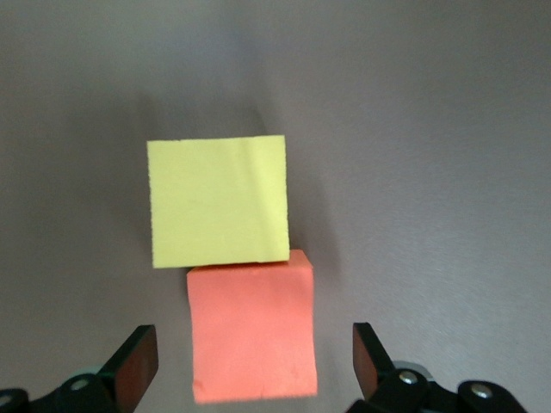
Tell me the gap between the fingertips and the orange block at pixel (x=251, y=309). Distance is 20 millimetres.
